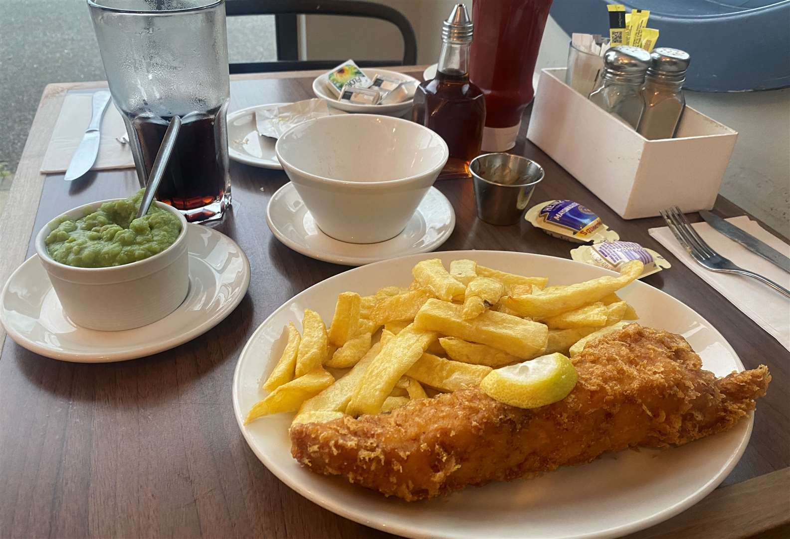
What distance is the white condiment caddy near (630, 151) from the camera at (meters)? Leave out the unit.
0.668
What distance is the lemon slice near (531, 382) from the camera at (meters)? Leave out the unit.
0.422
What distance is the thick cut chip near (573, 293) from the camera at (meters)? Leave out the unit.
0.509
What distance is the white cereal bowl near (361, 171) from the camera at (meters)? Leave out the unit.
0.679
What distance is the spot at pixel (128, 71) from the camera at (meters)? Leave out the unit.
0.596
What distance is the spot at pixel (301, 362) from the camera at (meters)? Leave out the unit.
0.465
